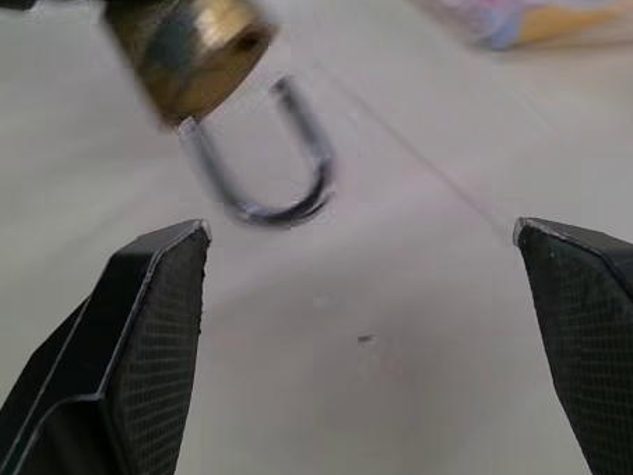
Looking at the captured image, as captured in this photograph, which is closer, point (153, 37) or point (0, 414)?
point (0, 414)

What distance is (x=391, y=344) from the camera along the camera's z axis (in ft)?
0.661

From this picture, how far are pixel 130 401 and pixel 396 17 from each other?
16.32 inches

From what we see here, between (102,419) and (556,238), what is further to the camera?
(556,238)

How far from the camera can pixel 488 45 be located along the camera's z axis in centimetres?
40.6

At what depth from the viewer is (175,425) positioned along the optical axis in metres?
0.078

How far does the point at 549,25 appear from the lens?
0.368 metres

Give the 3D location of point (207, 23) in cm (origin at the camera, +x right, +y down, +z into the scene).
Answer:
(-2.1, -4.2, 10.6)

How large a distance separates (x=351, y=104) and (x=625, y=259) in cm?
28.3

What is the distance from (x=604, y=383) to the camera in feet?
0.244

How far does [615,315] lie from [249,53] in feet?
0.274

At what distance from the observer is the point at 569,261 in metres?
0.083

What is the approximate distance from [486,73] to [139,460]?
37.4 centimetres

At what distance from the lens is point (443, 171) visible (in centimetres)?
30.4

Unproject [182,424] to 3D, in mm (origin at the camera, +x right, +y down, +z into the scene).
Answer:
(-20, 28, 82)

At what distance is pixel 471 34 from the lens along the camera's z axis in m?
0.414

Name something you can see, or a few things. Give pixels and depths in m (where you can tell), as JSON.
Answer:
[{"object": "small dull yellow-brass padlock", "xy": [190, 41], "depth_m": 0.105}, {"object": "thin silvery shackle", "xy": [264, 161]}]
